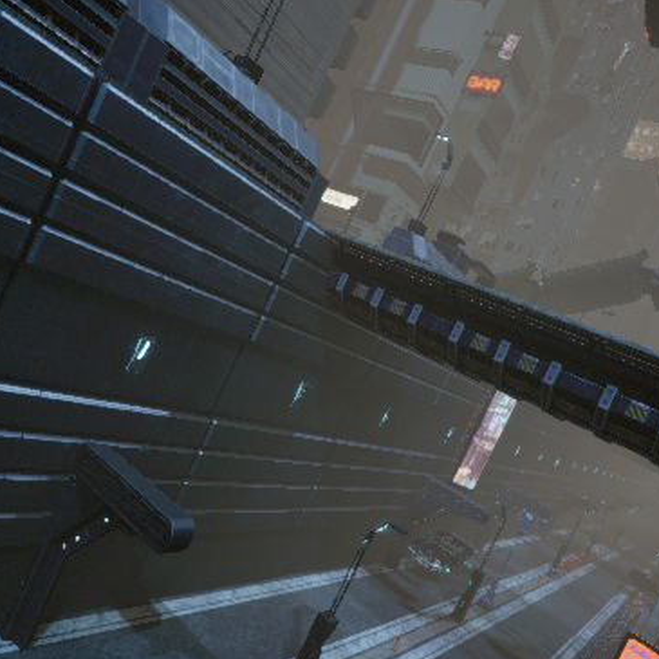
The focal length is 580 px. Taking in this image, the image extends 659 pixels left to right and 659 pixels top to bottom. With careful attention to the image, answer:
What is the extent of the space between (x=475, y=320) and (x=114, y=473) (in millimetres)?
9007

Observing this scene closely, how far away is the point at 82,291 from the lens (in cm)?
1261

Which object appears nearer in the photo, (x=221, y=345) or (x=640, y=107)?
(x=221, y=345)

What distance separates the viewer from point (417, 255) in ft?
71.3

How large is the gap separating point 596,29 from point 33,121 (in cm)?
6681

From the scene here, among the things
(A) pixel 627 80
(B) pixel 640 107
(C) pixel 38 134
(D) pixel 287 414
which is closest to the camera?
(C) pixel 38 134

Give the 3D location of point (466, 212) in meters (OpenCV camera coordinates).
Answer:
(13.00, -10.67, 53.98)

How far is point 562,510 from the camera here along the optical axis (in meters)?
50.5

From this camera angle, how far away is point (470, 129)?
50033 mm

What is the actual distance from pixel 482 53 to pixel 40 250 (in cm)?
4923

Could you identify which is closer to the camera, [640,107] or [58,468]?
[58,468]

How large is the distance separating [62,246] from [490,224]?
59.9m

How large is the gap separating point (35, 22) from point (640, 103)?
73141 millimetres

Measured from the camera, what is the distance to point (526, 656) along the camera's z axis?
23.7 metres

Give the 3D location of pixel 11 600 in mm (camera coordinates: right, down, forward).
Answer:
(-7344, 6399, 13829)

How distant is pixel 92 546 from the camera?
15.0 meters

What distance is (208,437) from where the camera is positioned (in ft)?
53.4

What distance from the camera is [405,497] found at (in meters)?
26.8

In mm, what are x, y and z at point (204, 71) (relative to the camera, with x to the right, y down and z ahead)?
(-2532, -5373, 13274)

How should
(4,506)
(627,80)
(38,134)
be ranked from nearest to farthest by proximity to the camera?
(38,134) → (4,506) → (627,80)

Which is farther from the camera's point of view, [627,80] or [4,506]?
[627,80]

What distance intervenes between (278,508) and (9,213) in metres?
12.7

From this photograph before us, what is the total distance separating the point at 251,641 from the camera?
16986 millimetres
